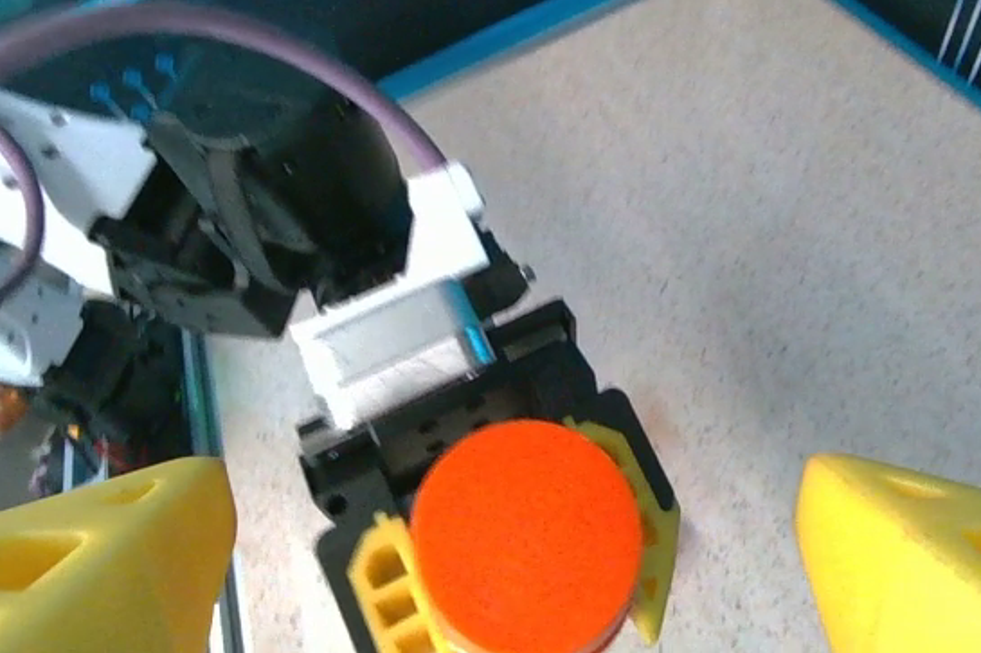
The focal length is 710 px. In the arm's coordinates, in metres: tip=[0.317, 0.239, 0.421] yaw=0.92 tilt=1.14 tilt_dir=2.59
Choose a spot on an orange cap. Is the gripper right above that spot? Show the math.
Orange cap: pixel (526, 518)
Going straight down, the gripper lands at: (578, 591)
Error right in the picture ≈ -0.010 m
Error up in the picture ≈ 0.014 m
Picture right, in the arm's axes = (cos(yaw), sin(yaw)) = (cos(0.92), sin(0.92)) = (0.606, 0.796)
Picture up, in the arm's axes = (-sin(yaw), cos(yaw)) = (-0.796, 0.606)
Move = error right · picture right + error up · picture up = -0.010 · (0.606, 0.796) + 0.014 · (-0.796, 0.606) = (-0.017, 0.001) m
Goal = tip + move = (0.317, 0.239) + (-0.017, 0.001) = (0.300, 0.240) m
Length of the move = √((-0.017)² + 0.001²) = 0.017 m
Lined up (within 0.02 m)? 0.017 < 0.02, so yes
